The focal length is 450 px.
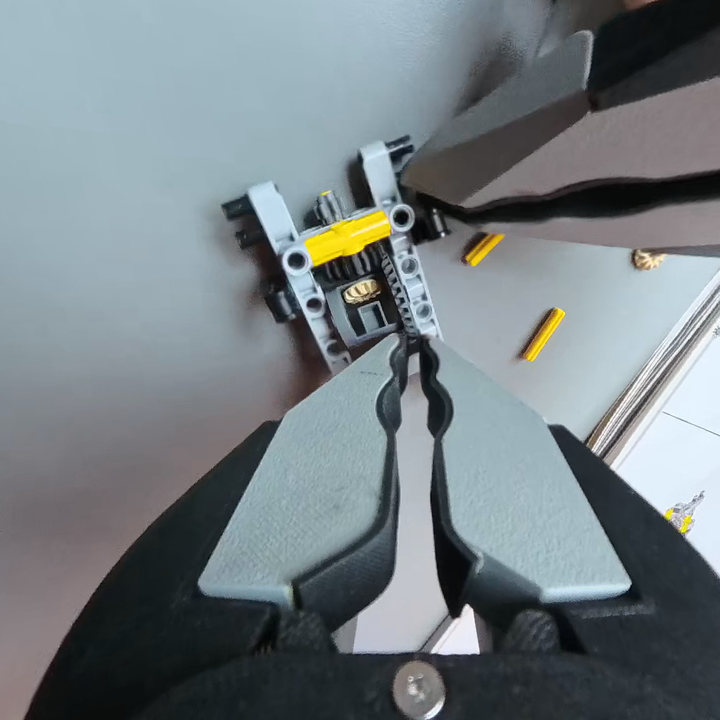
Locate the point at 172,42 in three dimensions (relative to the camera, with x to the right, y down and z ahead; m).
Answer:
(-0.045, -0.079, 0.123)

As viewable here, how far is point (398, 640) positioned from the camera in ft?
0.874

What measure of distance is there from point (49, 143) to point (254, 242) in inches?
2.16

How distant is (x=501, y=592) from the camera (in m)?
0.063

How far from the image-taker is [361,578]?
69mm

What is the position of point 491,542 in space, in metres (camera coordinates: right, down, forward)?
(0.021, 0.029, 0.067)

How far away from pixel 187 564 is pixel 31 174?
11.9 centimetres

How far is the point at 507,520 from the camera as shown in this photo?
0.071 m

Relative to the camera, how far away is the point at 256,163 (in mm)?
138

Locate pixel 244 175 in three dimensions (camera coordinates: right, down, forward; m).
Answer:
(-0.032, -0.053, 0.139)

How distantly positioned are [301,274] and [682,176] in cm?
9.3

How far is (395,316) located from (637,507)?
0.101 m

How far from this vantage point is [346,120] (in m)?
0.134

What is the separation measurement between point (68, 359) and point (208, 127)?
0.087 metres

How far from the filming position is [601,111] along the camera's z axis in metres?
0.075

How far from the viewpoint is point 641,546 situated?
0.064 m

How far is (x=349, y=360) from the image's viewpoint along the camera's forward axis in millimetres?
158

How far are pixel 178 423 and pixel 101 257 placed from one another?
62 millimetres
